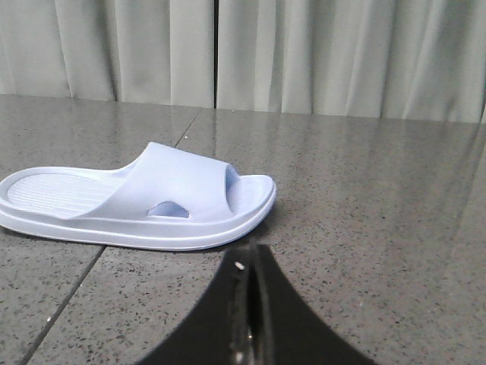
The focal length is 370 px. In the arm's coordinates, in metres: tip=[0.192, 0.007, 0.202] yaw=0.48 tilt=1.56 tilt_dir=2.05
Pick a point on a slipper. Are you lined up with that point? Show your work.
Slipper: pixel (145, 202)
Where the gripper would land if it went straight down: below the picture
Offset right in the picture ≈ -0.076 m
Offset up in the picture ≈ 0.158 m
Picture right, in the arm's axes = (cos(yaw), sin(yaw)) = (cos(0.48), sin(0.48)) = (0.887, 0.462)
Picture up, in the arm's axes = (-sin(yaw), cos(yaw)) = (-0.462, 0.887)
Move = offset right * picture right + offset up * picture up = -0.076 * (0.887, 0.462) + 0.158 * (-0.462, 0.887) = (-0.140, 0.105) m
New position = tip + move = (0.192, 0.007) + (-0.140, 0.105) = (0.052, 0.112) m
Length of the move = sqrt((-0.140)^2 + 0.105^2) = 0.175 m
Lined up (within 0.02 m)? 0.175 >= 0.02, so no
